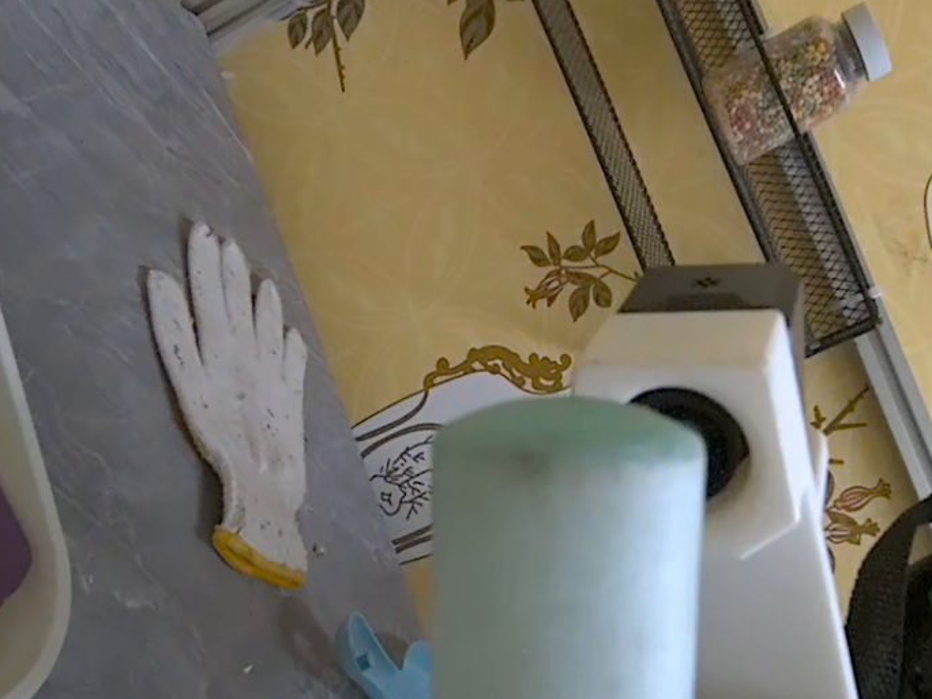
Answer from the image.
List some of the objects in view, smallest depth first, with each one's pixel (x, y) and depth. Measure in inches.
white glove: [236, 372]; 22.6 in
clear plastic jar: [814, 67]; 23.7 in

